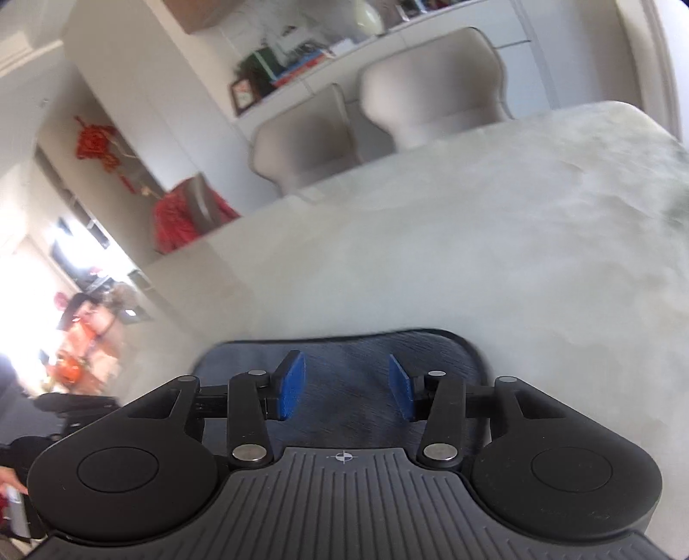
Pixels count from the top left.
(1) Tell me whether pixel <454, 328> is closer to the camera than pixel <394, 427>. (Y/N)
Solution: N.
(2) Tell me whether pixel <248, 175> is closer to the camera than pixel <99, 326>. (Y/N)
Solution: N.
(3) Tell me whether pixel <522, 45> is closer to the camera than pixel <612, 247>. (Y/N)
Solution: N.
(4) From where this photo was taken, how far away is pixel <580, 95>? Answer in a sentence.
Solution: Pixel <580, 95> sits about 75.7cm away.
